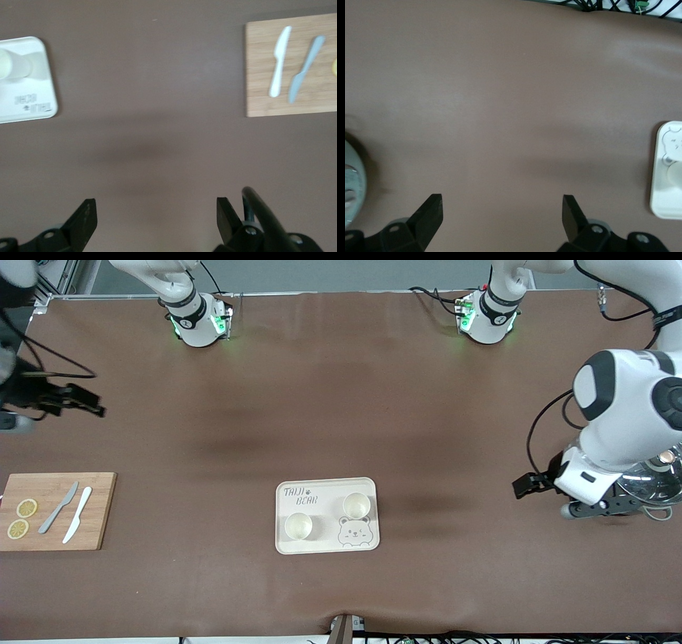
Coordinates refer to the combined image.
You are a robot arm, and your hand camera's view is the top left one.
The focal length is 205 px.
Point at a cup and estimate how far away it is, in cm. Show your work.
Location: (13, 65)
Edge pixels: (16, 54), (16, 78)
Size in pixels = 78 − 54 = 24 px
True size ≈ 6.4 cm
Distance = focal length × true size ÷ size in pixels = 205 × 6.4 ÷ 24 = 54.7 cm
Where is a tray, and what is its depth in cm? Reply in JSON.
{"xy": [31, 105], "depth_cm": 57.8}
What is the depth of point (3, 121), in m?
0.590
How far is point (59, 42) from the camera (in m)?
0.544
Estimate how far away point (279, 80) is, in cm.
52.1
